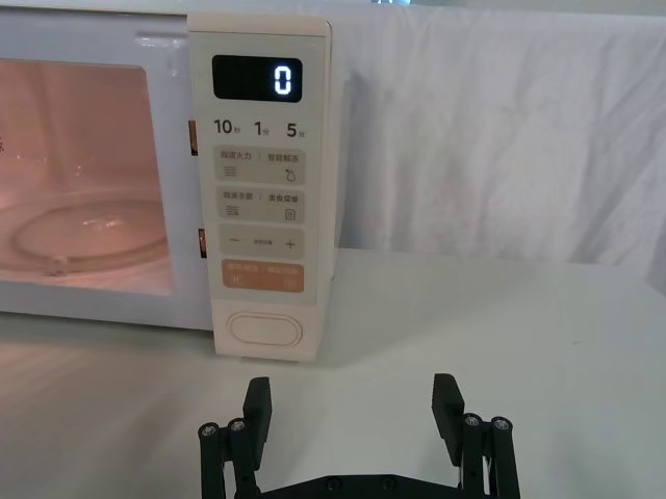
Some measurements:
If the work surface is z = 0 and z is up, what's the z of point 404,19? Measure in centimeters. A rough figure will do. 28
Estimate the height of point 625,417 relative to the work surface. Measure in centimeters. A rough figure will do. 0
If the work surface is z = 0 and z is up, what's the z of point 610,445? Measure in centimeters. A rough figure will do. 0
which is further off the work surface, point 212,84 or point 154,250 point 212,84
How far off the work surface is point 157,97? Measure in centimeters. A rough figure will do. 20
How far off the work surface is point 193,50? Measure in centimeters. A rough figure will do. 23
